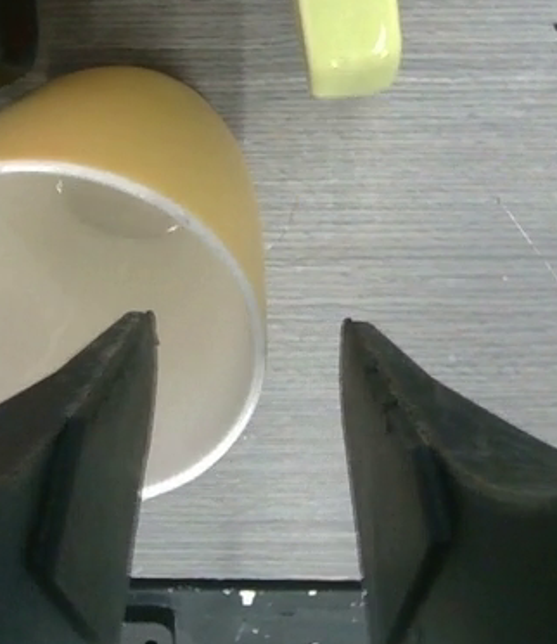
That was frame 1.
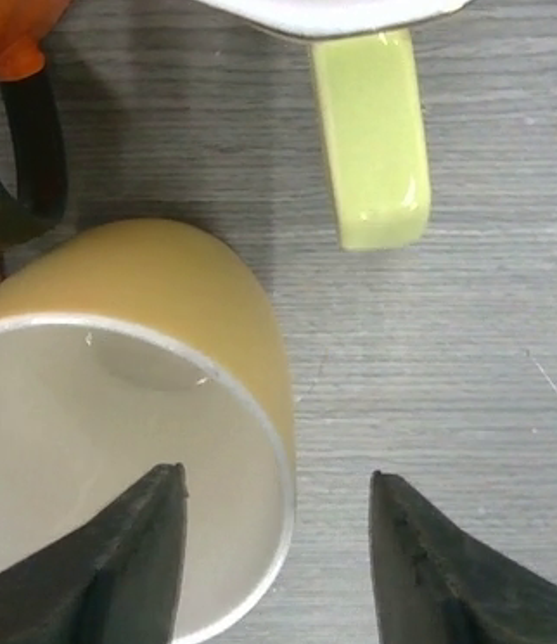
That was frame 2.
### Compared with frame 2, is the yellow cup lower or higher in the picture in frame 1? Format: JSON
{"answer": "higher"}

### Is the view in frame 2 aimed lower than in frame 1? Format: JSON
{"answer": "no"}

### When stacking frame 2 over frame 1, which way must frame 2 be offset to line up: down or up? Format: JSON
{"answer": "up"}

